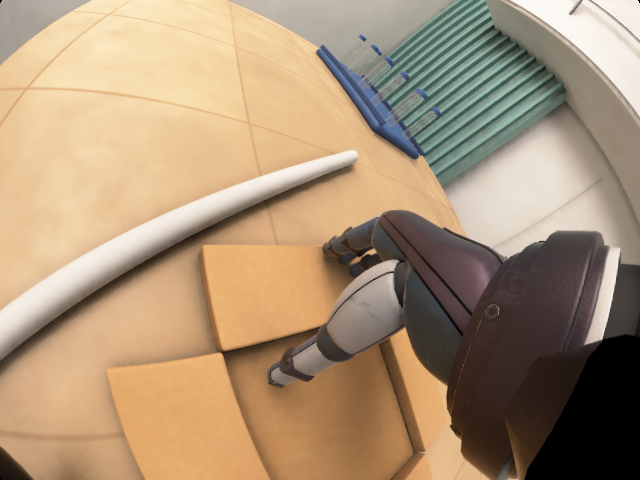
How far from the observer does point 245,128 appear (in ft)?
0.736

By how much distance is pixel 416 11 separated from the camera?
1114 millimetres

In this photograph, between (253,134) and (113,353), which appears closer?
(113,353)

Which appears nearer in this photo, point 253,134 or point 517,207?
point 253,134

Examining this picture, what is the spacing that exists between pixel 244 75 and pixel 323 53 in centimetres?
56.6

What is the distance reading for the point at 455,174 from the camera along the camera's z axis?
1.282m

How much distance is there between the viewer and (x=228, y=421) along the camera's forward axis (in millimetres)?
86

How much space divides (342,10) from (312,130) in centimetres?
158.4

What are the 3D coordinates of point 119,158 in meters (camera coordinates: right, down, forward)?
(-0.140, -0.057, 0.119)

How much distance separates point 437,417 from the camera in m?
0.181

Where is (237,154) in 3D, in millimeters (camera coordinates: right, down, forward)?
(-75, -77, 199)

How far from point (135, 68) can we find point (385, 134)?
53.9 centimetres

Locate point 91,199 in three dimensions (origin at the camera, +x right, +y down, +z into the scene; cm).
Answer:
(-13.9, -2.5, 9.7)

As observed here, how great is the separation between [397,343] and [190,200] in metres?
0.205

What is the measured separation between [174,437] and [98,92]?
10.17 inches

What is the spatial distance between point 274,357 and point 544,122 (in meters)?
1.761

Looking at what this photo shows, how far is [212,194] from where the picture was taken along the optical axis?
14.8cm

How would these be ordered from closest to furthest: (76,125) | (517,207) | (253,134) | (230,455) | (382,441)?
(230,455), (76,125), (382,441), (253,134), (517,207)

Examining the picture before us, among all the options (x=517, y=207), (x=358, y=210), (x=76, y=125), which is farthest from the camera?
(x=517, y=207)

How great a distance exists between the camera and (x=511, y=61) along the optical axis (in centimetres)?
82.6

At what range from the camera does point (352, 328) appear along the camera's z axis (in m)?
0.079

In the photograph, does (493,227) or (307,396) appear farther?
(493,227)

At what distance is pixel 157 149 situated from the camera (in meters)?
0.144
